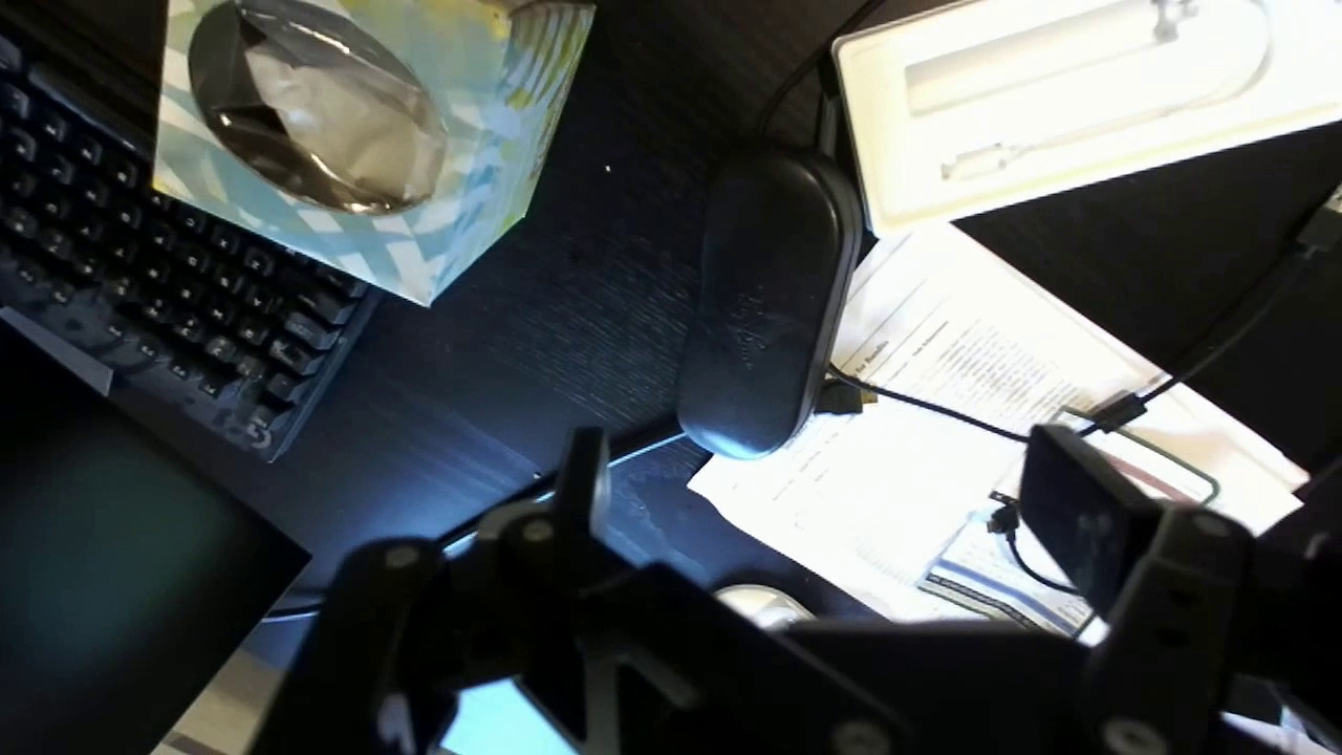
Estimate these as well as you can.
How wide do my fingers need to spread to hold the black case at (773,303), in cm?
7.2 centimeters or so.
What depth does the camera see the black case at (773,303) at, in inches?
I'd estimate 14.9 inches.
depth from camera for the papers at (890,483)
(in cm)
I'd say 47.5 centimeters.
